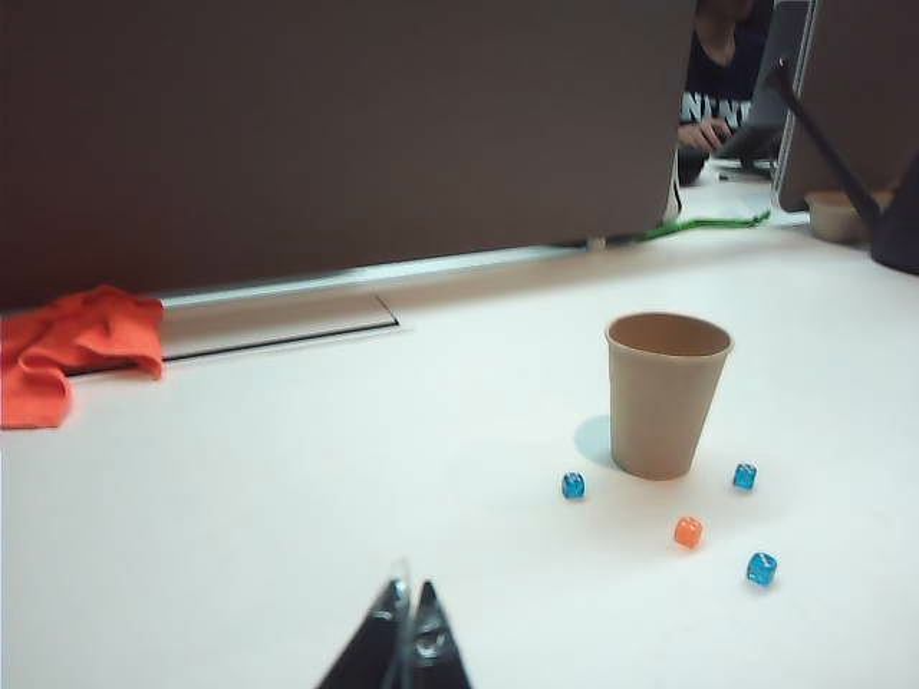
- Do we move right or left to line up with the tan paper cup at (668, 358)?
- right
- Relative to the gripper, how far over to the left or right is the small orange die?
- 5.0 inches right
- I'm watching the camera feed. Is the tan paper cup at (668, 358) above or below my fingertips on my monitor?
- above
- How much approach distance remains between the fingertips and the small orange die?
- 8.1 inches
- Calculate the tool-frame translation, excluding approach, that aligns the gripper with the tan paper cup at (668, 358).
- 4.7 inches right, then 4.3 inches down
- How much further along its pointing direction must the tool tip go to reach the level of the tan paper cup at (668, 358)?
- 10.3 inches
